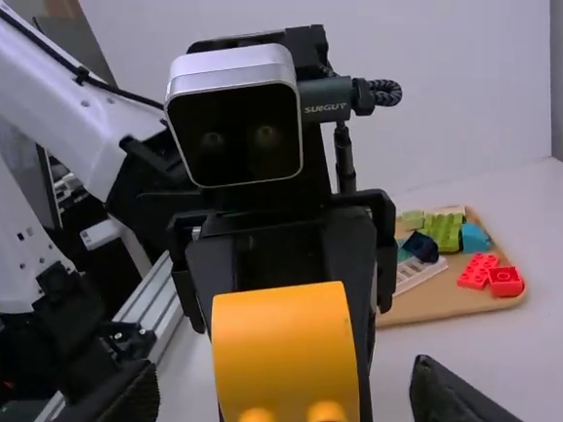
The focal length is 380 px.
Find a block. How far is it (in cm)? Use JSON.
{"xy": [283, 342], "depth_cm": 8.5}
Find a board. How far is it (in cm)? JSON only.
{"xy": [435, 305], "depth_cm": 47.3}
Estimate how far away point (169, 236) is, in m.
0.170
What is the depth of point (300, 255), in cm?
15.1
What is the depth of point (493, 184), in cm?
70.7
